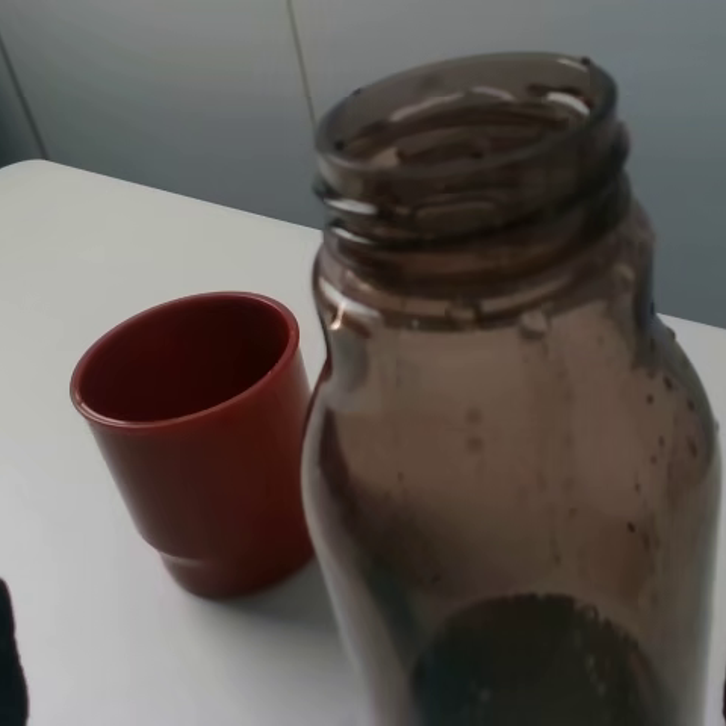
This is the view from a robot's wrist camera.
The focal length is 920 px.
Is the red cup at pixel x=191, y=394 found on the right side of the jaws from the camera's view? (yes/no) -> No.
